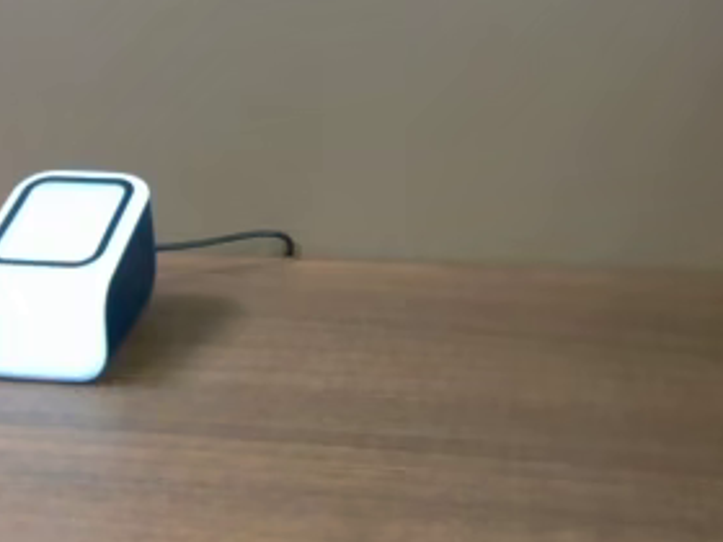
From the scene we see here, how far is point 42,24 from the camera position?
23.10 inches

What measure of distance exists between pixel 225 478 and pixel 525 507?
0.462ft

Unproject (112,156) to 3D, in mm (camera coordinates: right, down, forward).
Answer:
(-182, -84, 623)

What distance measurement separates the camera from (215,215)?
2.082 feet

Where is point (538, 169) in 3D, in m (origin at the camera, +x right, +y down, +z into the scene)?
(0.126, -0.072, 0.589)

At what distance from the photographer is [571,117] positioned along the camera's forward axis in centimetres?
57.0

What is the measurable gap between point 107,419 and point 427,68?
1.002 ft

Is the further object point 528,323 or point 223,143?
point 223,143

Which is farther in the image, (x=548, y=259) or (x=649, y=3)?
(x=548, y=259)

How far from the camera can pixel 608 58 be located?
551 mm

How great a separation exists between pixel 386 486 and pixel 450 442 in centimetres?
4.8

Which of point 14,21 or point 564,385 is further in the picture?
point 14,21

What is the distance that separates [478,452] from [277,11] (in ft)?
1.064

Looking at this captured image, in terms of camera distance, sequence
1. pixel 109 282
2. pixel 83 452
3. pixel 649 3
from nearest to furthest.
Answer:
pixel 83 452, pixel 109 282, pixel 649 3

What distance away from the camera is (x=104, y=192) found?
52.2cm

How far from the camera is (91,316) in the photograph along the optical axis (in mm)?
463

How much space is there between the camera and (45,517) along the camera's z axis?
0.378m

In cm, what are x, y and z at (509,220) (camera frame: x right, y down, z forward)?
(10.9, -3.7, 60.9)

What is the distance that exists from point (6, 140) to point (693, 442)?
51.2cm

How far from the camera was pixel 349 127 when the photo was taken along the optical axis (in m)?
0.593

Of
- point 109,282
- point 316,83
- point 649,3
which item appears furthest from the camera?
point 316,83

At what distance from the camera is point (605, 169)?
0.583 meters

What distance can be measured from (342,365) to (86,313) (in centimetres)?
14.5
